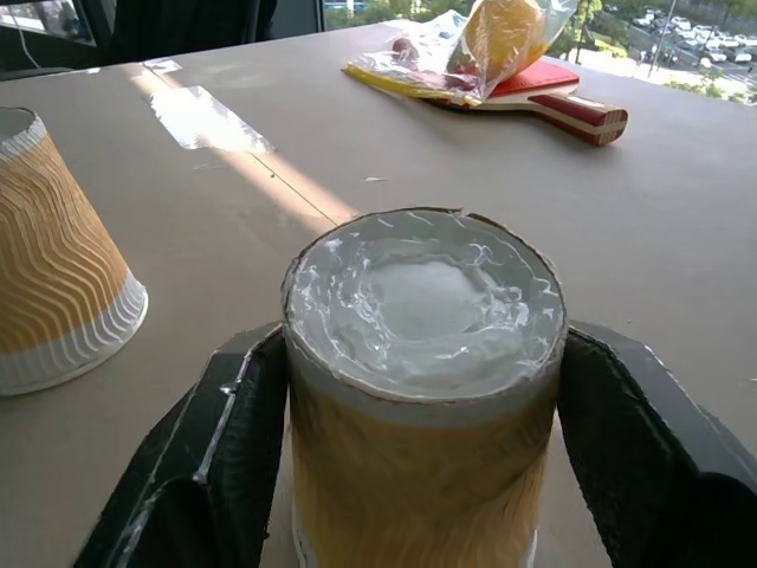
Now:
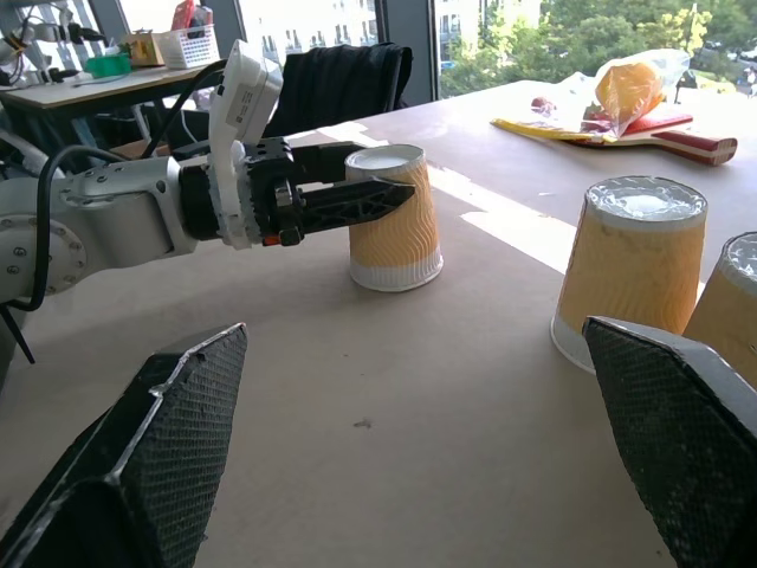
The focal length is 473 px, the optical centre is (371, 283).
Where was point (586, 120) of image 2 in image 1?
[449, 72]
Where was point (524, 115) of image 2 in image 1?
[381, 61]
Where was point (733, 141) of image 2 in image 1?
[623, 114]
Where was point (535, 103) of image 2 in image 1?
[396, 47]
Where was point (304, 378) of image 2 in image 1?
out of view
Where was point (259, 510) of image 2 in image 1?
out of view
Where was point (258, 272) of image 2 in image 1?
out of view
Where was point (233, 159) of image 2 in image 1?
out of view
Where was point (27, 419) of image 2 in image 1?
out of view
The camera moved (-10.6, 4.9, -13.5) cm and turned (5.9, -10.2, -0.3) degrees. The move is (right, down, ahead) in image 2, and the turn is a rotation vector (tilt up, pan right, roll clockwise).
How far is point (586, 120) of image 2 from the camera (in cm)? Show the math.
Match in image 1: (449, 72)
Lens distortion: small
With the camera's turn undone = (449, 72) rotated by (-5.9, 10.2, 0.3) degrees = (535, 121)
Disparity in x = 535 - 586 = -51 px
Pixels from centre = 535 - 371 = 164 px
Depth = (focal length * move right - pixels from centre * move ahead) / disparity = (473 * (-10.6) - 164 * (-13.5)) / (-51) = (-5013.8 - (-2214)) / (-51) = -2799.8 / (-51) = 54.9 cm
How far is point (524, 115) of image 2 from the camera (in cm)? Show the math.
Match in image 1: (381, 61)
Lens distortion: small
With the camera's turn undone = (381, 61) rotated by (-5.9, 10.2, 0.3) degrees = (465, 115)
Disparity in x = 465 - 524 = -59 px
Pixels from centre = 465 - 371 = 94 px
Depth = (focal length * move right - pixels from centre * move ahead) / disparity = (473 * (-10.6) - 94 * (-13.5)) / (-59) = (-5013.8 - (-1269)) / (-59) = -3744.8 / (-59) = 63.5 cm
